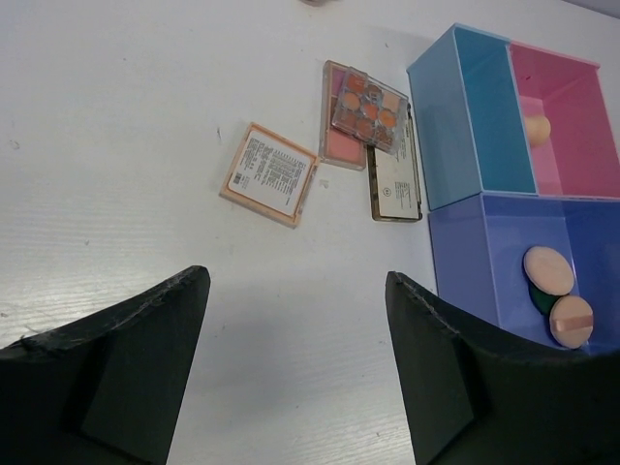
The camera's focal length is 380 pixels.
<question>What is the distance between the camera and the long palette @ column 394, row 183 in m? Roughly is fine. Answer in a sentence.</question>
<answer>The camera is 0.37 m from the long palette @ column 394, row 183.</answer>
<question>Locate a square palette and estimate the distance from the camera (m).</question>
<answer>column 270, row 174, 0.32 m</answer>
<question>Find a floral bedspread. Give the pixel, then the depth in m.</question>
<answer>This photo doesn't show any floral bedspread.</answer>
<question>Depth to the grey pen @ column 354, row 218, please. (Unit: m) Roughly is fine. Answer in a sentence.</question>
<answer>This photo doesn't show any grey pen.</answer>
